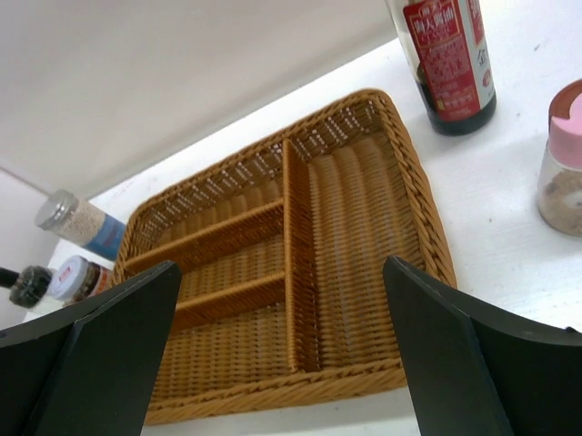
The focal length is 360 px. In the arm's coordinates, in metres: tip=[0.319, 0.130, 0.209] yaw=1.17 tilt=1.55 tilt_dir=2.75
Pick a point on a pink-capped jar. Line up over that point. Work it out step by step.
Pink-capped jar: pixel (563, 173)
Where the gripper would land: (415, 370)
Gap right in the picture ~ 0.134 m
Gap up in the picture ~ 0.085 m
Picture right, in the arm's axes = (cos(yaw), sin(yaw)) = (cos(1.17), sin(1.17)) = (0.390, 0.921)
Picture up, in the arm's axes = (-sin(yaw), cos(yaw)) = (-0.921, 0.390)
Move = gap right * picture right + gap up * picture up = 0.134 * (0.390, 0.921) + 0.085 * (-0.921, 0.390) = (-0.026, 0.157) m
Target = tip + move = (0.319, 0.130) + (-0.026, 0.157) = (0.293, 0.287) m
Distance to move = sqrt((-0.026)**2 + 0.157**2) = 0.159 m
Already lined up (within 0.02 m)? 0.159 >= 0.02, so no
